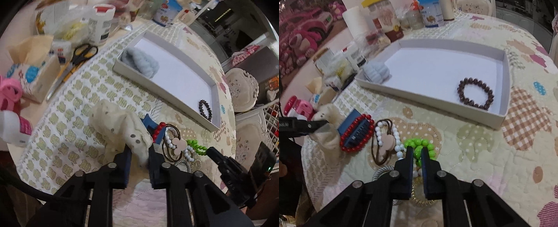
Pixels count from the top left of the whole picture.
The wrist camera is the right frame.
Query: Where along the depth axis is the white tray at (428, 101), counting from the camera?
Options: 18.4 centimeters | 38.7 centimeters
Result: 18.4 centimeters
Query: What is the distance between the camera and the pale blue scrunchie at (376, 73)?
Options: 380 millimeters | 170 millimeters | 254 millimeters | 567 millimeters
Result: 254 millimeters
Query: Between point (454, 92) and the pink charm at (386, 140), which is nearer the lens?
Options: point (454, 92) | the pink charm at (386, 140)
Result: the pink charm at (386, 140)
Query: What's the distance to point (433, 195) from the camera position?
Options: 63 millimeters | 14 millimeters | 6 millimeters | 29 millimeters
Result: 63 millimeters
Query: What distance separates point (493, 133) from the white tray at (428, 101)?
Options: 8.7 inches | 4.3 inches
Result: 4.3 inches
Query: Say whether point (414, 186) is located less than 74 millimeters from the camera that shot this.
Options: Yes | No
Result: No
